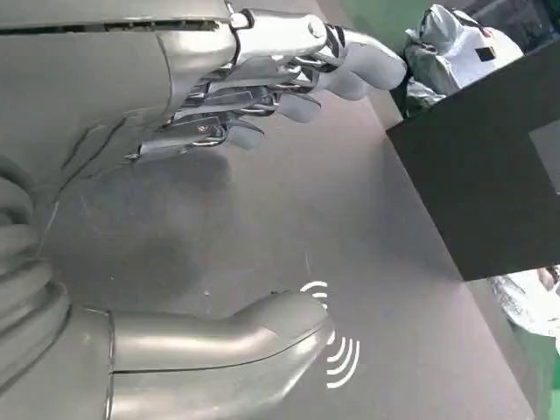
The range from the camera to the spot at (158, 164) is 0.174 m.
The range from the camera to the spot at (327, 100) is 0.292 m.
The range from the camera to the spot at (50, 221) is 0.138 m.
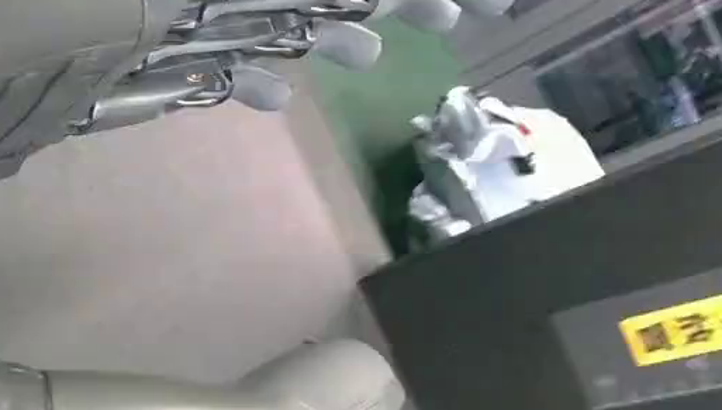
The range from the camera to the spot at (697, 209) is 0.271 m.
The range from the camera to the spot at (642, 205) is 0.282 m.
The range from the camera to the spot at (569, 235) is 0.301 m.
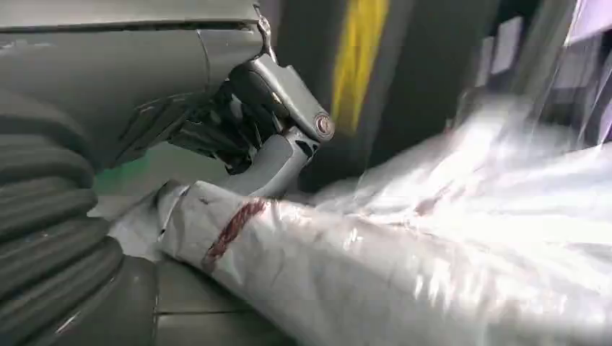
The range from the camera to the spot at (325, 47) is 0.263 m.
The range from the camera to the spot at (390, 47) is 0.249 m.
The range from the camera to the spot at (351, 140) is 0.282 m.
